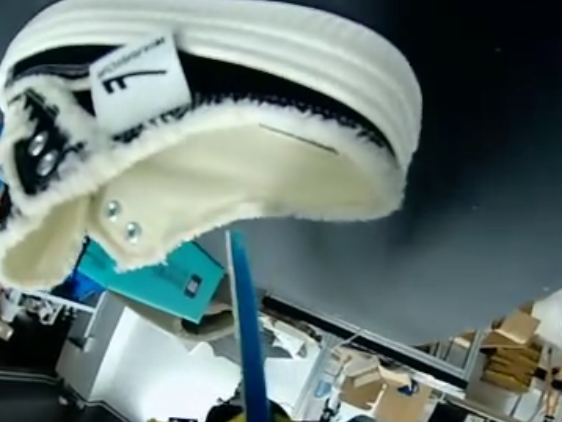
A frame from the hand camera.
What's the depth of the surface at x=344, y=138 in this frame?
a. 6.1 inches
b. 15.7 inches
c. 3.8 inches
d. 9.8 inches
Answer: c. 3.8 inches
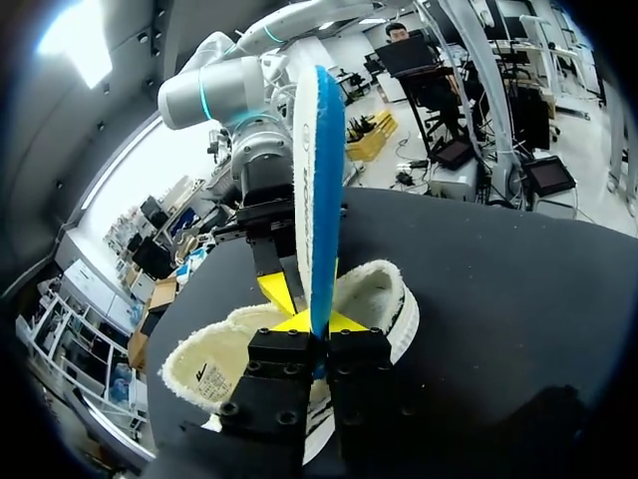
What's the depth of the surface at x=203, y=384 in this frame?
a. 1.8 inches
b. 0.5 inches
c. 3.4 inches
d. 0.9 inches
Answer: c. 3.4 inches
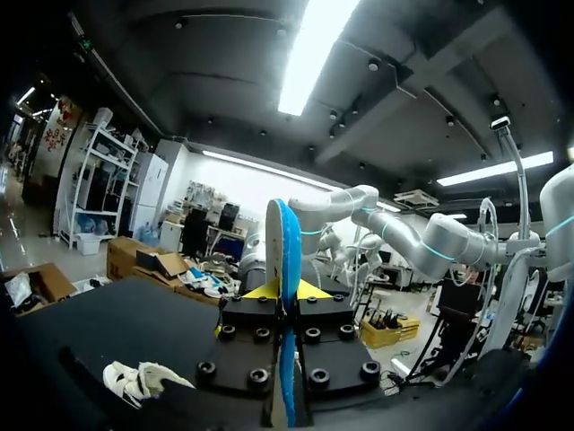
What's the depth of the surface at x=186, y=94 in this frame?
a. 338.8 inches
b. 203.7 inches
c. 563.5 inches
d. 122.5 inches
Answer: d. 122.5 inches
